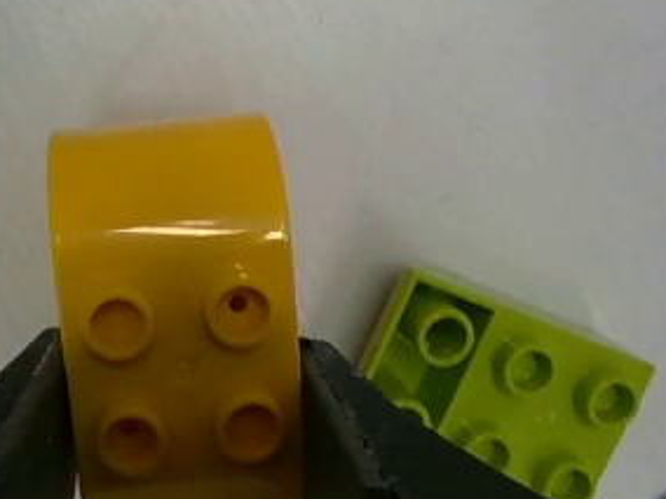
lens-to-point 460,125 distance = 0.163 meters.
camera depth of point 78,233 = 0.115 meters.
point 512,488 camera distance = 0.088 meters.
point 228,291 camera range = 0.119 meters.
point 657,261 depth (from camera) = 0.178 meters.
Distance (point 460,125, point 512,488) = 0.086 meters.
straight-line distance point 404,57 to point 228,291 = 0.059 meters.
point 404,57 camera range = 0.157 meters.
